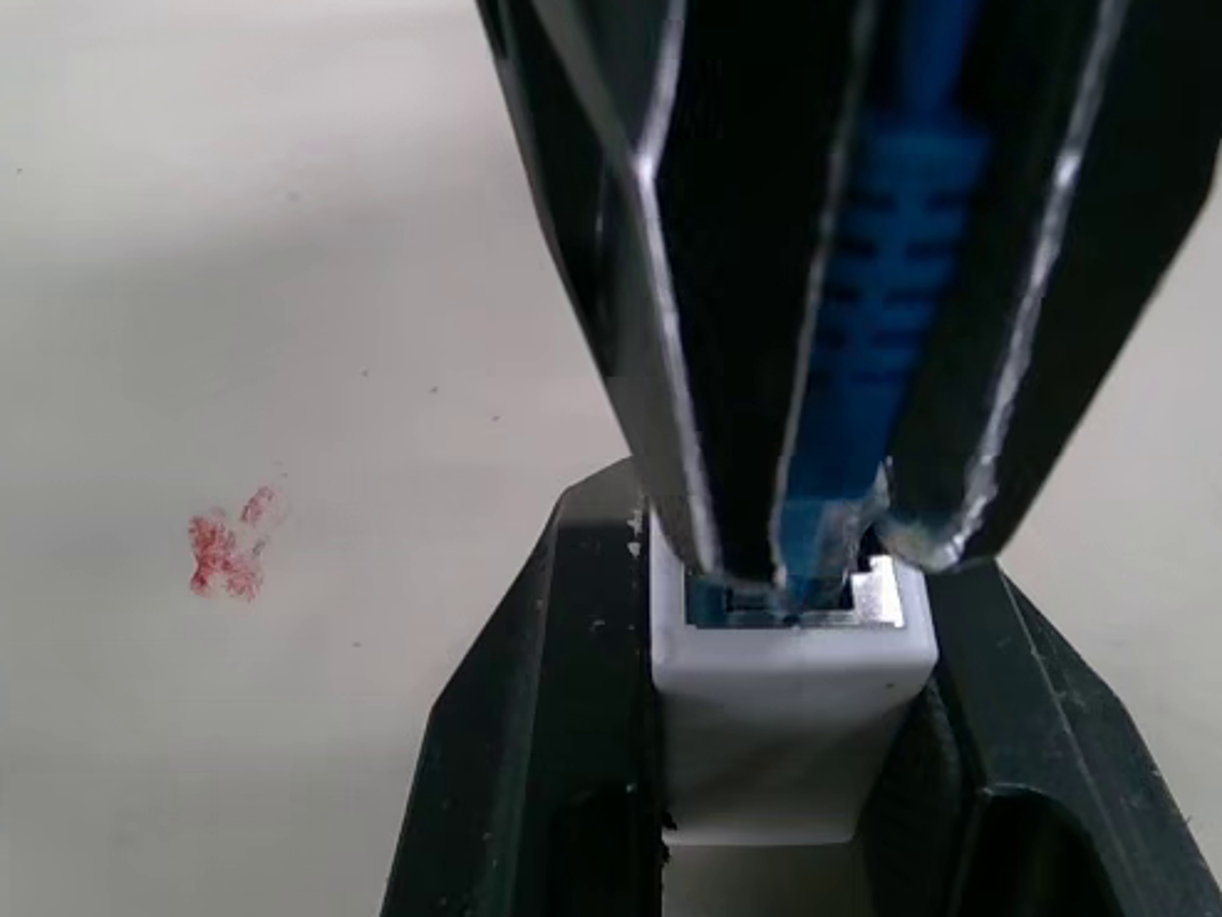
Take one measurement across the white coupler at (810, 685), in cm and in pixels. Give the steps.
Actual span ≈ 1.8 cm
Edge pixels: (655, 685), (920, 685)
Span in pixels = 920 - 655 = 265 px
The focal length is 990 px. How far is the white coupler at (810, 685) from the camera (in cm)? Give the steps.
Depth = focal length × actual span / span in pixels = 990 × 1.8 / 265 = 6.7 cm
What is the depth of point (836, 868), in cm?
8.5
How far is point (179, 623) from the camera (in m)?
0.104
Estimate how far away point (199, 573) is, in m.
0.107
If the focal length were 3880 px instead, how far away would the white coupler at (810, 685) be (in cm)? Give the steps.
Depth = focal length × actual span / span in pixels = 3880 × 1.8 / 265 = 26.4 cm
